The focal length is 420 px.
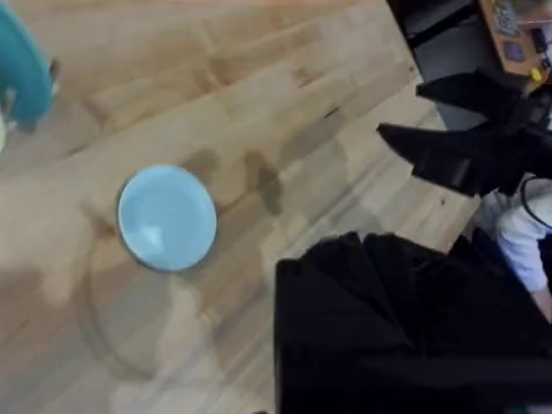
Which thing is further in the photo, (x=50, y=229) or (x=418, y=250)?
(x=50, y=229)

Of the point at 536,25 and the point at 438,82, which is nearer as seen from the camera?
the point at 438,82

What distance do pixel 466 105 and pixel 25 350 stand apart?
18.56 inches

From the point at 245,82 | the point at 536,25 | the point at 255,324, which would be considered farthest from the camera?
the point at 536,25

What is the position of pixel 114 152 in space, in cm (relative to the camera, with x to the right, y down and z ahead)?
(-17.1, -5.8, 43.9)

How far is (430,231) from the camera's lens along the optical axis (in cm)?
79.2

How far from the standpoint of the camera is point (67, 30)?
1.429ft

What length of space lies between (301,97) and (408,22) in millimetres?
1883

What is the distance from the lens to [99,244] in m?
0.41

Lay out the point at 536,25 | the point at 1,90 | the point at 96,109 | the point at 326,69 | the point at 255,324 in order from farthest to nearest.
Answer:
1. the point at 536,25
2. the point at 326,69
3. the point at 255,324
4. the point at 96,109
5. the point at 1,90

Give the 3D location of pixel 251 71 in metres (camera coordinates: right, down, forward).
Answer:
(-0.035, -0.190, 0.592)

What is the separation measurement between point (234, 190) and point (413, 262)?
37.5 centimetres

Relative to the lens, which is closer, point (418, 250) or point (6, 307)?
point (418, 250)

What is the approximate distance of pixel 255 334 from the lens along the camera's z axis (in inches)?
19.70

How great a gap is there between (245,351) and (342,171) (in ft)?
1.05

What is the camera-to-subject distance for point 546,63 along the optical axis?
198.2 centimetres

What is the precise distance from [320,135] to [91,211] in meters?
0.37

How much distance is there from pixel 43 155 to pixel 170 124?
0.15 meters

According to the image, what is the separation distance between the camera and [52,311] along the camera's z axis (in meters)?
0.37

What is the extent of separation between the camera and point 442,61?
218.1cm

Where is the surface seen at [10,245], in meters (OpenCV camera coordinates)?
(-0.233, 0.034, 0.361)

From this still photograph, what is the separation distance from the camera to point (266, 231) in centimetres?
54.6

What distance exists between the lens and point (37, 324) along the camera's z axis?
361 mm
